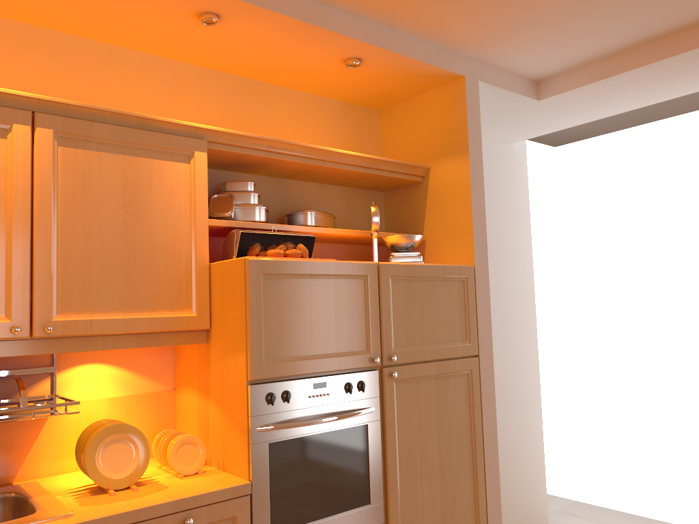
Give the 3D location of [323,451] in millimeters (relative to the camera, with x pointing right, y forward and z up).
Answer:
(-95, 2183, -683)

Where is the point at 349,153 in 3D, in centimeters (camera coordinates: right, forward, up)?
(0, 270, 49)

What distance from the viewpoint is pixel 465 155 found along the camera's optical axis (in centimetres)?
287

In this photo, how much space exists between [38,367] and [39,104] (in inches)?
36.0

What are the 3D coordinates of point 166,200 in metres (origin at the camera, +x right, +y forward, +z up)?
(-0.66, 2.17, 0.22)

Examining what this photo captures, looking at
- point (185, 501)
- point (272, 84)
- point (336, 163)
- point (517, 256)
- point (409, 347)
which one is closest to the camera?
point (185, 501)

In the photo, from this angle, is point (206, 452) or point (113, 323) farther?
point (206, 452)

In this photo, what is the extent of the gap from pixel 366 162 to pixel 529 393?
6.86 feet

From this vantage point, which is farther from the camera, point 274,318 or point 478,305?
point 478,305

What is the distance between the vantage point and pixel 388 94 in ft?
10.1

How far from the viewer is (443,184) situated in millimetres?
2968

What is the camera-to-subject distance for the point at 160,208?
7.08ft

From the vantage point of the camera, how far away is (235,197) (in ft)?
8.27

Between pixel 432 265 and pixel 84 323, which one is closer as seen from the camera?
pixel 84 323

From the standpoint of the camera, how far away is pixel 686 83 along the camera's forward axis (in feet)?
10.1

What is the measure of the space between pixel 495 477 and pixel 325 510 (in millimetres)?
971

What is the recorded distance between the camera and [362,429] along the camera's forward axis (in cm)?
231

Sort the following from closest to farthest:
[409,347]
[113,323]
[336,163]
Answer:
[113,323] → [409,347] → [336,163]

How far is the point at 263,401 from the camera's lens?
204 cm

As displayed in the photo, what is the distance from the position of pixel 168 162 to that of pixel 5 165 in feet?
1.73

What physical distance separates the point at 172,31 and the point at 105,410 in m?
1.47

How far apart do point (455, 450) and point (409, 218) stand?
1.17 m

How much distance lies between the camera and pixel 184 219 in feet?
7.25
